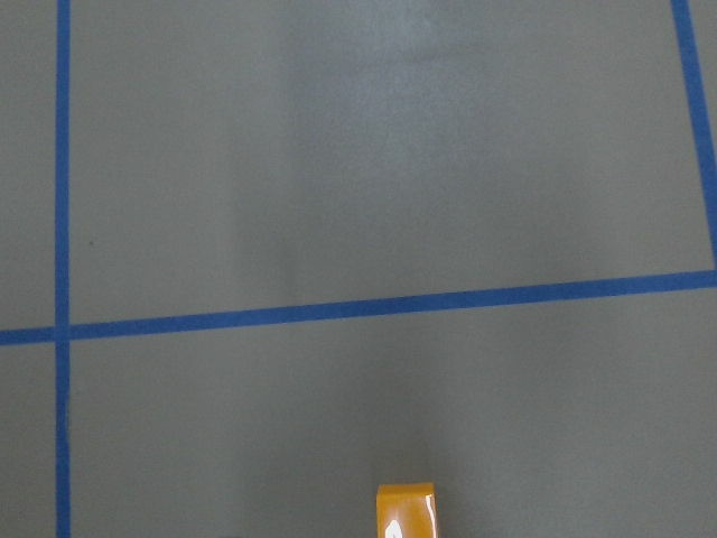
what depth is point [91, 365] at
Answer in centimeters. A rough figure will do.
Looks like 33 cm.
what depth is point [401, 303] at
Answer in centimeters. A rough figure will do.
Looks like 31 cm.
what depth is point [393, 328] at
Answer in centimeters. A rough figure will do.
Looks like 31 cm.
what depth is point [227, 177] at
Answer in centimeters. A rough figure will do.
Looks like 33 cm.
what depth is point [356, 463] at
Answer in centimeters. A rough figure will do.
Looks like 30 cm.
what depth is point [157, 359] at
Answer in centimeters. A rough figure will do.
Looks like 32 cm.
